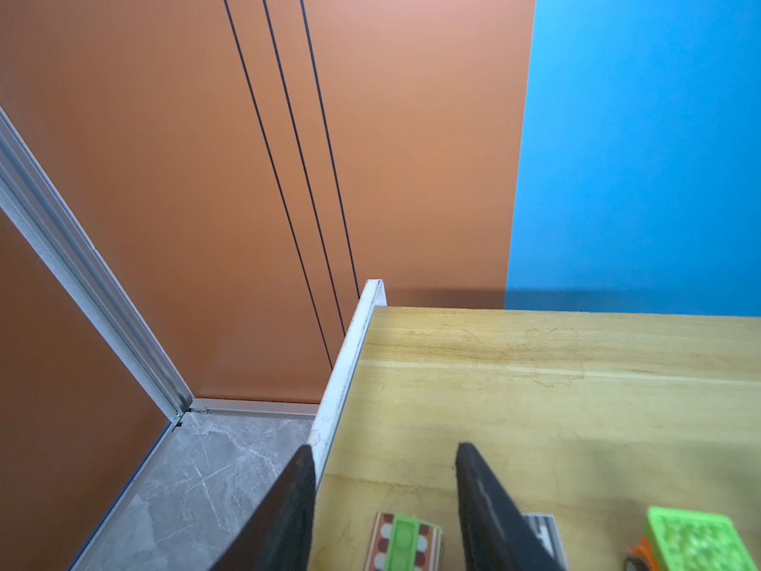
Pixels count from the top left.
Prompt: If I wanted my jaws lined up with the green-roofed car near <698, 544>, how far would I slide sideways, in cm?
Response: 10.1 cm right

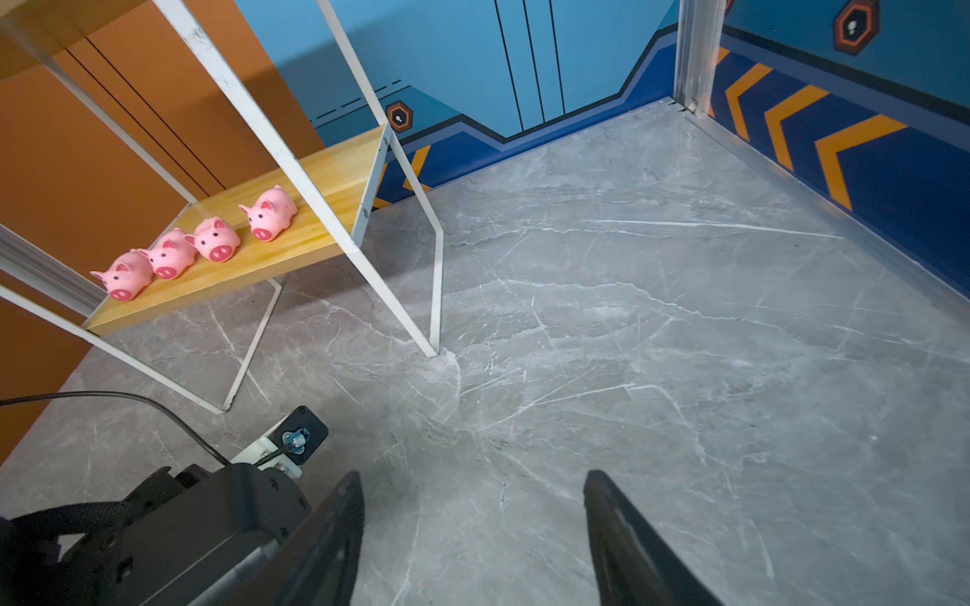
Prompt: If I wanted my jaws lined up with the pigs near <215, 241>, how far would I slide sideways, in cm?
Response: 21.4 cm left

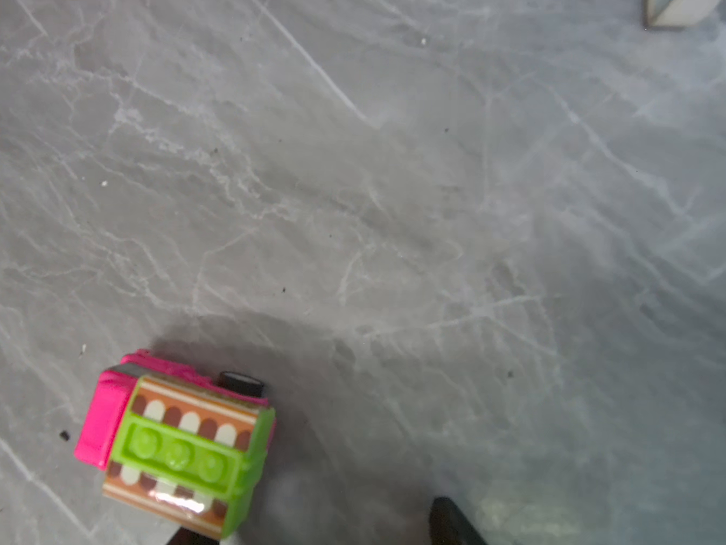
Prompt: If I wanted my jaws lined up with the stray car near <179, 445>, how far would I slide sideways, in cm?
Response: 2.9 cm left

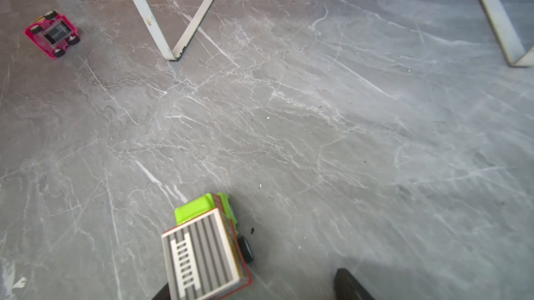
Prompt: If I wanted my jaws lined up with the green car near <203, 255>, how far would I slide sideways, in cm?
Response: 2.1 cm left

